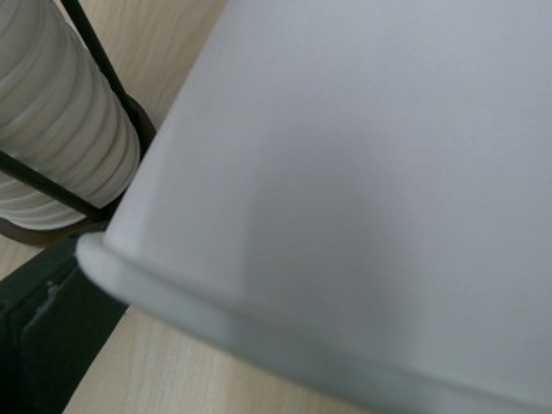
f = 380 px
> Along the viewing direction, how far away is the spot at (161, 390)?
approx. 18.8 cm
